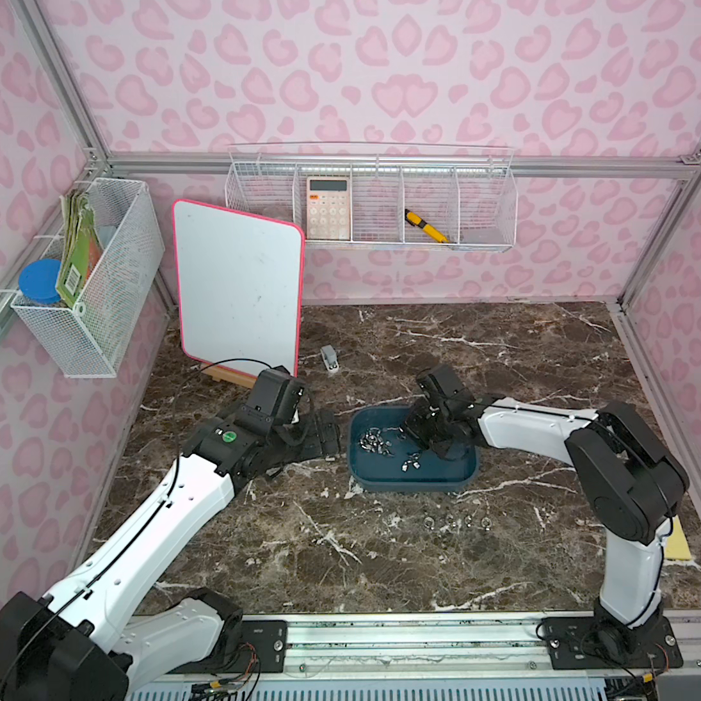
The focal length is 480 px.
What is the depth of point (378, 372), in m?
1.094
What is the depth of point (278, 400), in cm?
60.0
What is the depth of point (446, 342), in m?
1.148
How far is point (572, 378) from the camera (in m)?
1.083
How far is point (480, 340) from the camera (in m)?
1.156
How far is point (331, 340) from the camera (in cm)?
115.9
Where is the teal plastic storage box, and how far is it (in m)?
(383, 456), 0.957 m
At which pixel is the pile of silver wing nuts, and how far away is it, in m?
(371, 440), 0.973 m
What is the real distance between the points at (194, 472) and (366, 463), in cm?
47.9
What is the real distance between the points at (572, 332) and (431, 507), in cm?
57.1
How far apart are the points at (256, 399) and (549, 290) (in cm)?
92.0
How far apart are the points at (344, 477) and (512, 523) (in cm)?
32.3
